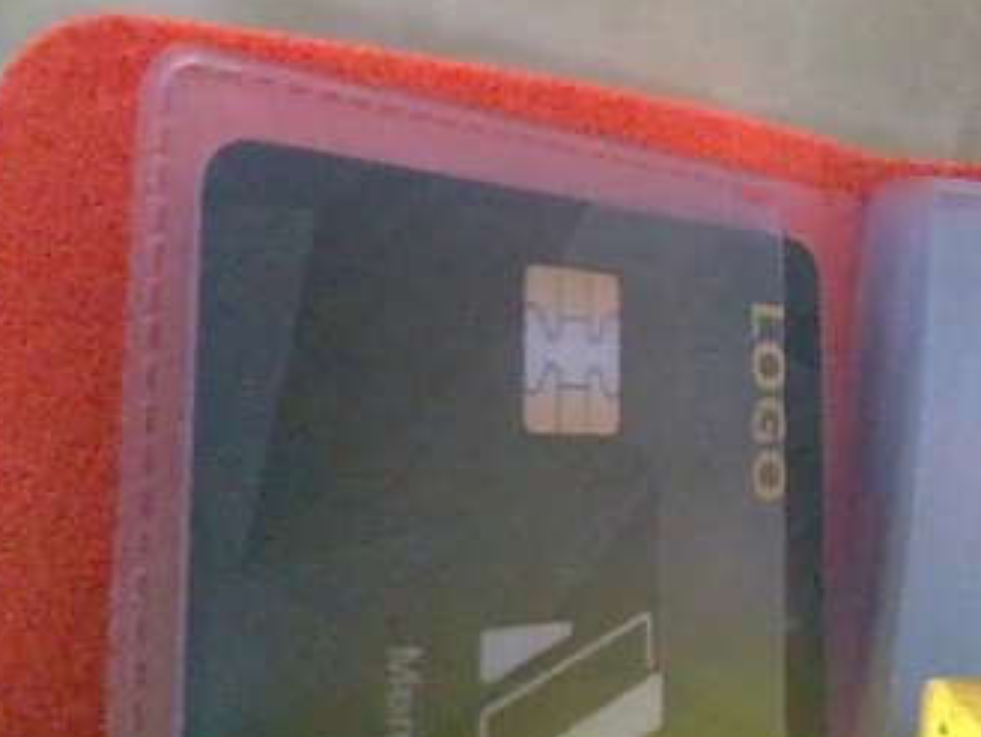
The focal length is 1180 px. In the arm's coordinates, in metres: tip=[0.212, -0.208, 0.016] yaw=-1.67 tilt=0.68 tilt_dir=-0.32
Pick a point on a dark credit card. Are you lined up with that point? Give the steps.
Dark credit card: at (445, 571)
Where the gripper would land if it went straight down: (517, 666)
Error right in the picture ≈ -0.009 m
Error up in the picture ≈ 0.009 m
Picture right, in the arm's axes = (cos(yaw), sin(yaw)) = (cos(-1.67), sin(-1.67)) = (-0.099, -0.995)
Picture up, in the arm's axes = (-sin(yaw), cos(yaw)) = (0.995, -0.099)
Move = error right · picture right + error up · picture up = -0.009 · (-0.099, -0.995) + 0.009 · (0.995, -0.099) = (0.010, 0.008) m
Goal = tip + move = (0.212, -0.208) + (0.010, 0.008) = (0.222, -0.200) m
Length of the move = √(0.010² + 0.008²) = 0.013 m
Lined up (within 0.02 m)? 0.013 < 0.02, so yes
